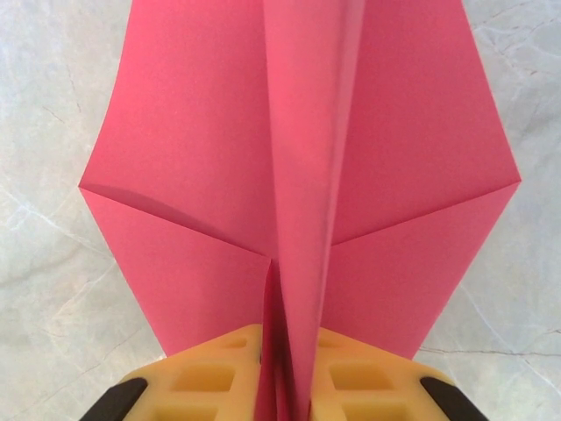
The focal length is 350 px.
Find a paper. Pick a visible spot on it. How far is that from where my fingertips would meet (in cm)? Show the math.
Where the fingertips would meet: pixel (281, 341), depth ≈ 9.3 cm
Paper: pixel (215, 196), depth ≈ 8.7 cm
Ahead = object depth - fingertip depth = 8.7 - 9.3 = -0.6 cm
Right of the fingertips ≈ -1.7 cm
Down from the fingertips ≈ -3.9 cm
Straight-line distance = √(ahead² + right² + down²) = √((-0.6)² + (-1.7)² + (-3.9)²) = 4.3 cm
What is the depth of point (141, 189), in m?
0.089
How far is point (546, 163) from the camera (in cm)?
8.3
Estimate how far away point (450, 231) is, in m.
0.084
